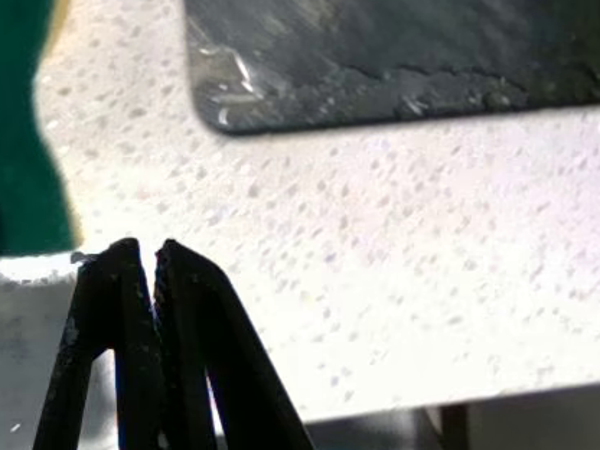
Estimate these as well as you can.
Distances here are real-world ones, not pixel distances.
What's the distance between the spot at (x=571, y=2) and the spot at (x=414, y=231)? 35cm.
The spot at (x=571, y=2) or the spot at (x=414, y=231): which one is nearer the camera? The spot at (x=414, y=231).
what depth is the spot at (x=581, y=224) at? 37cm.
